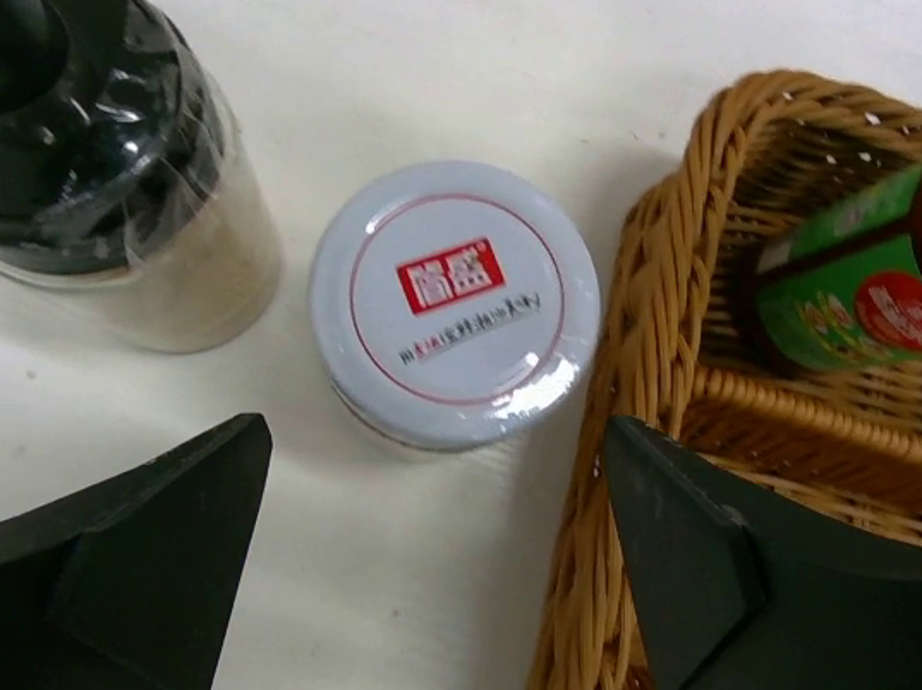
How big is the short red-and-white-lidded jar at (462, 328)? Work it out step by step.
Real span ≈ 6.1 cm
Edge pixels: (416, 165), (495, 442)
Span in pixels = √((495 - 416)² + (442 - 165)²) = 288 px
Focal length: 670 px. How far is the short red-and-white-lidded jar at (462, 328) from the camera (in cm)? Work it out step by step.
Depth = focal length · real span / span in pixels = 670 · 6.1 / 288 = 14.2 cm
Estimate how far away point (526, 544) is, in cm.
22.4
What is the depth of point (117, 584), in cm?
8.7
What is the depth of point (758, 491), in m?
0.095
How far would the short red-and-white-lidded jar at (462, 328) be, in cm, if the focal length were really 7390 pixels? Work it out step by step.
Depth = focal length · real span / span in pixels = 7390 · 6.1 / 288 = 156.5 cm
